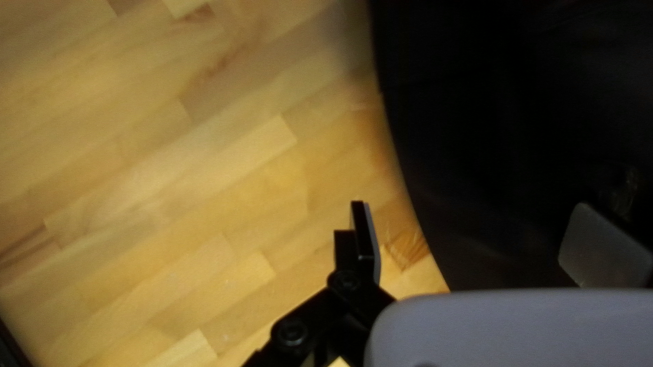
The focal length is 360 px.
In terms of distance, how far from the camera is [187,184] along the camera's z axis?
0.289 meters

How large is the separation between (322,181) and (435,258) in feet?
0.367

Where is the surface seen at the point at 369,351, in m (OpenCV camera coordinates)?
(0.009, 0.034, 0.075)

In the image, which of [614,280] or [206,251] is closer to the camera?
[614,280]

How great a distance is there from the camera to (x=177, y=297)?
0.936 feet

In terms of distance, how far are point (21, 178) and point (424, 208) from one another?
12.50 inches

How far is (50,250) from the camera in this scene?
28.0cm

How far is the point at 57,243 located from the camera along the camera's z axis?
0.281 meters

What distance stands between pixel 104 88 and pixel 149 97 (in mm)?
36

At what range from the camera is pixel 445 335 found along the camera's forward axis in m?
0.072

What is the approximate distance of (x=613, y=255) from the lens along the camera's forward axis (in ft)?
0.410

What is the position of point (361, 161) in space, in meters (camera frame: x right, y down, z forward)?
(0.031, -0.024, 0.299)

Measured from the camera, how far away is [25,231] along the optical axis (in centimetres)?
28.0

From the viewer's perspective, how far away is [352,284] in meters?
0.104

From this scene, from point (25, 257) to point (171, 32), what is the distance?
0.213m

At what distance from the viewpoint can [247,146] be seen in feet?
0.962

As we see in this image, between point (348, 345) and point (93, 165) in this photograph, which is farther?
point (93, 165)

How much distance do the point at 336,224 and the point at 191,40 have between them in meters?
0.193

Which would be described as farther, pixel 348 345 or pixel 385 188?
pixel 385 188

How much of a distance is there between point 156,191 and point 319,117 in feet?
0.474

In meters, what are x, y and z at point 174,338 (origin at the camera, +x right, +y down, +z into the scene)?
(-0.119, 0.118, 0.284)
